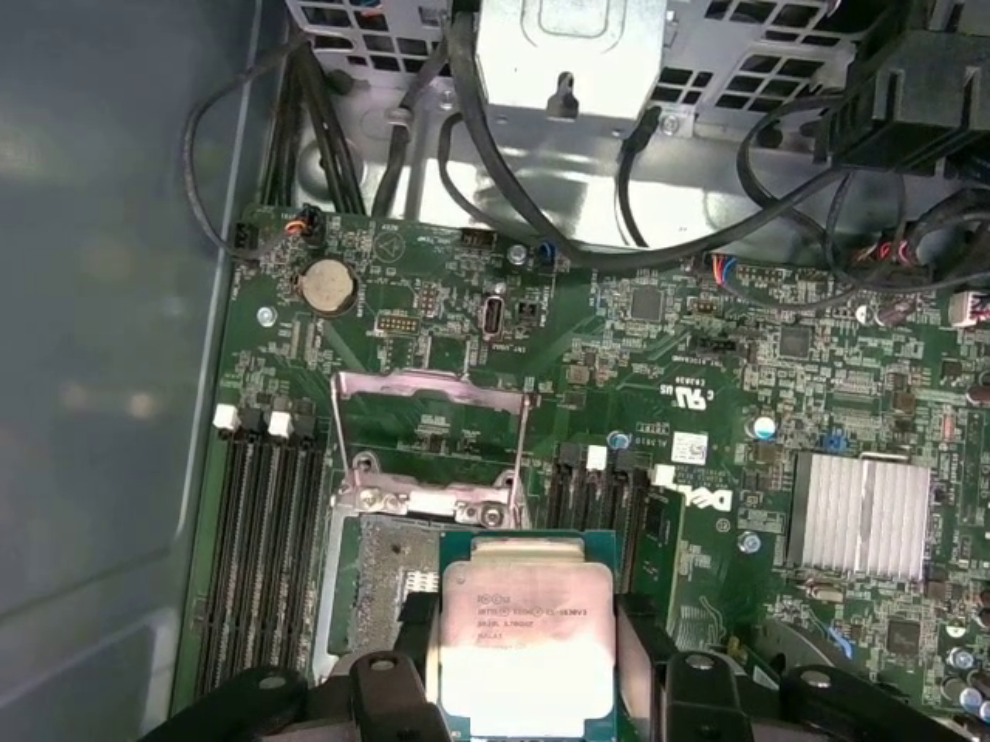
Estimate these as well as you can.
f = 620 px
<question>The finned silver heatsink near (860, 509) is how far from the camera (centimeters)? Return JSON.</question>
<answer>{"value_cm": 22.2}</answer>
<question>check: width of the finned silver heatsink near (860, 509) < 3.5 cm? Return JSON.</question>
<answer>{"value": false}</answer>
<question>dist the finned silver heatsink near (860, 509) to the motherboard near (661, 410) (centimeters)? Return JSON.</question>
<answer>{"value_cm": 8.0}</answer>
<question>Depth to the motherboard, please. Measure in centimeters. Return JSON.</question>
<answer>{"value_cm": 23.5}</answer>
